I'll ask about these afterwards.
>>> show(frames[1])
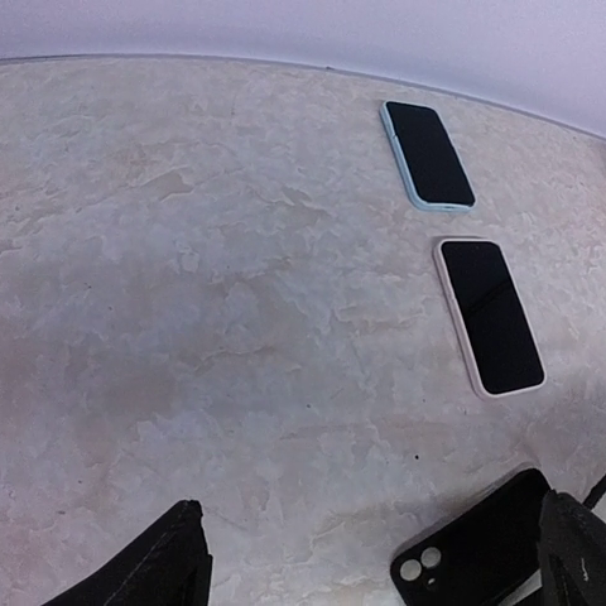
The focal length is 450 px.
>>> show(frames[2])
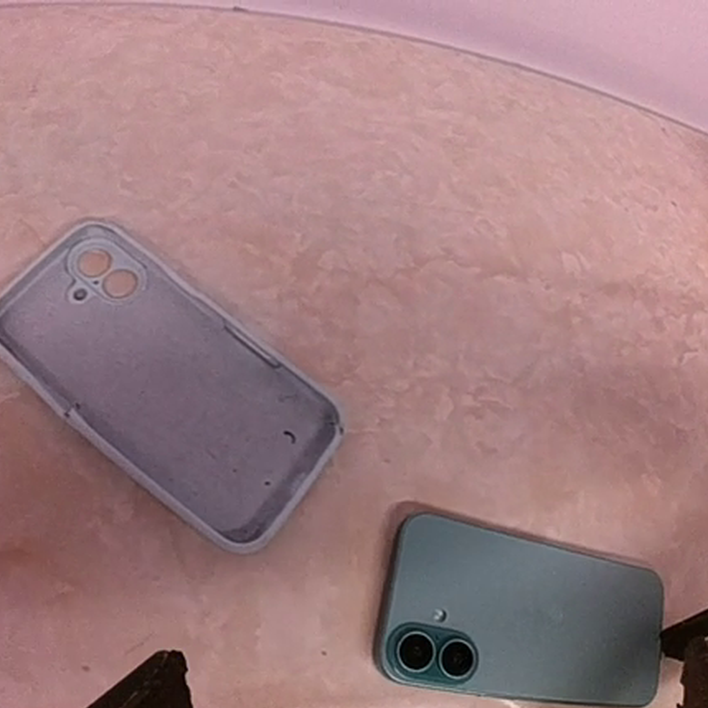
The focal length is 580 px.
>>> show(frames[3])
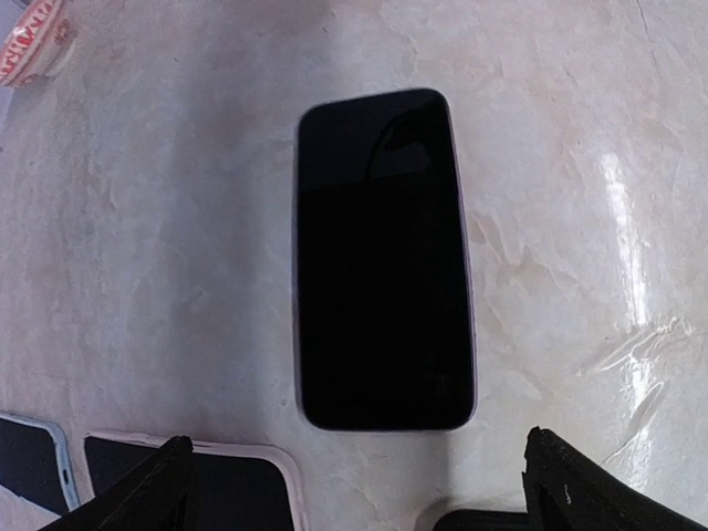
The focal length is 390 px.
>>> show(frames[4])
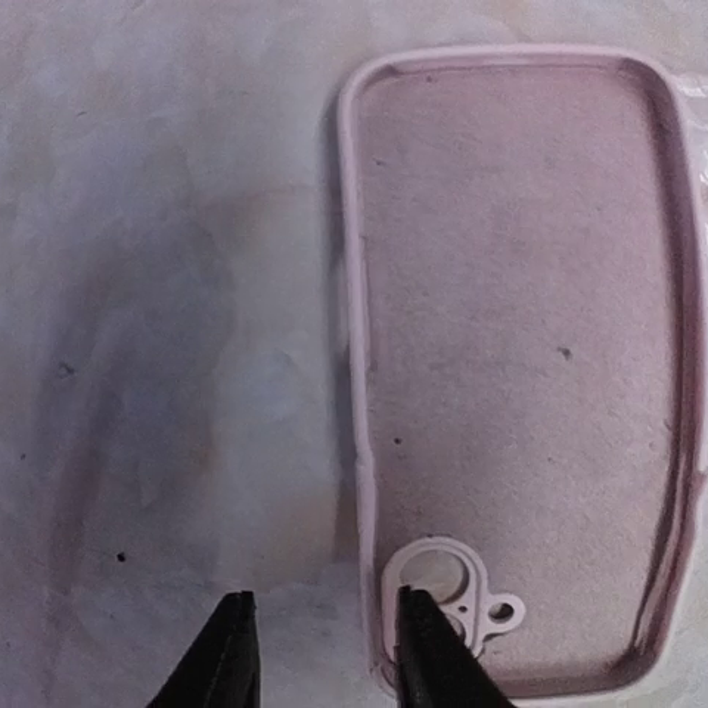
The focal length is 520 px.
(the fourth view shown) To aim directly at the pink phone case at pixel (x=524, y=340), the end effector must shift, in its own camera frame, up.
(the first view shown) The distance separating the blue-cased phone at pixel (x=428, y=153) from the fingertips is 417 mm.
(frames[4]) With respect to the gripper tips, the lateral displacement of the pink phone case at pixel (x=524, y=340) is 43 mm right.
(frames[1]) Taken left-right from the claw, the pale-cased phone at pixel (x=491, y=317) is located 109 mm right.
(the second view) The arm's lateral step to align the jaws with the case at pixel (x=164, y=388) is 107 mm left.
